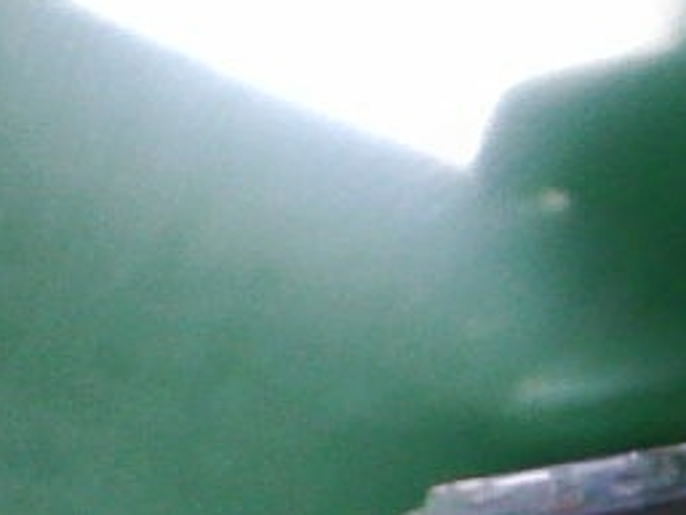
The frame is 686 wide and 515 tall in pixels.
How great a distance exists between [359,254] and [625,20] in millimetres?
48

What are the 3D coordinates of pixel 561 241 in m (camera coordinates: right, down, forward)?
(0.029, -0.002, 0.175)

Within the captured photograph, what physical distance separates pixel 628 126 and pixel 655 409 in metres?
0.038

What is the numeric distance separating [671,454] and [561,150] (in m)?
0.056

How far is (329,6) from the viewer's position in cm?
17.8

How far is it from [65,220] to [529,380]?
0.222ft

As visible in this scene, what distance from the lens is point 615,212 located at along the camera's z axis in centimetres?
17.3

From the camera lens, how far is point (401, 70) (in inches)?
6.96

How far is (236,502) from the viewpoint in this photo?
18.8 centimetres

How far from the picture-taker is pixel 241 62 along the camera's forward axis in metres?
0.181

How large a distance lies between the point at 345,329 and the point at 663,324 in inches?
1.71

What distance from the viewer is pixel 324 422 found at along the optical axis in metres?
0.184

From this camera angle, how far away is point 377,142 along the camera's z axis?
0.586ft

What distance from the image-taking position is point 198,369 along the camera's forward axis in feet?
0.614

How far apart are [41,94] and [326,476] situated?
6.5cm

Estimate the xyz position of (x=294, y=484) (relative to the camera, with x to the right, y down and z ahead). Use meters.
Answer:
(-0.007, 0.032, 0.186)

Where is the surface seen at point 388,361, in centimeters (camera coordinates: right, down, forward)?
(0.6, 1.4, 18.1)

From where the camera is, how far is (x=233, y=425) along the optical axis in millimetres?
187
